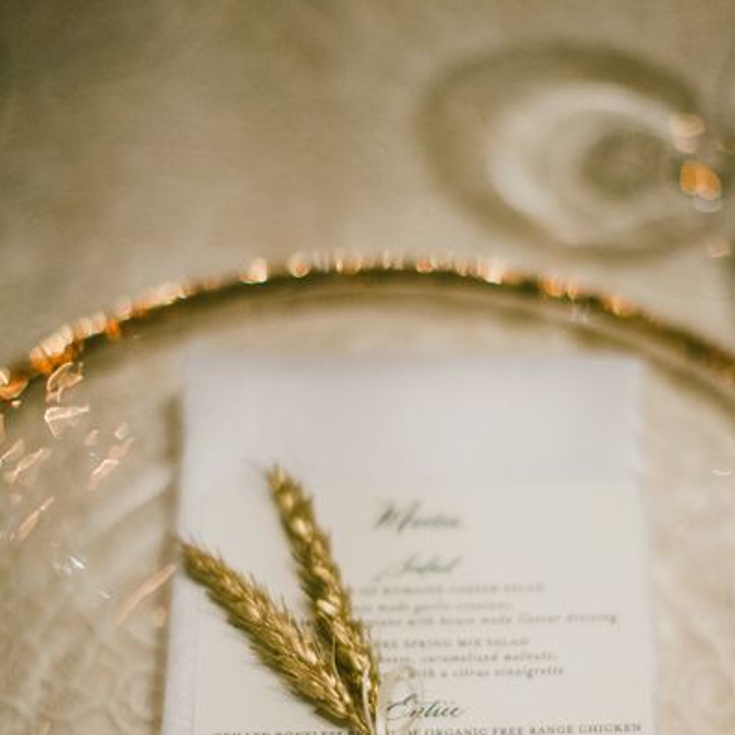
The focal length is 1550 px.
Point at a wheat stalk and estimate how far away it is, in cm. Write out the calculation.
Pixel: (276, 637)
Opposite edges: (186, 543), (367, 734)
Size in pixels = √((367 - 186)² + (734 - 543)²) = 263 px
Actual size ≈ 7.3 cm
Distance = focal length × actual size / size in pixels = 1550 × 7.3 / 263 = 43.0 cm
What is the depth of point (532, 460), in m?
0.466
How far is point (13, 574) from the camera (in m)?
0.449
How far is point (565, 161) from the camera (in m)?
0.545
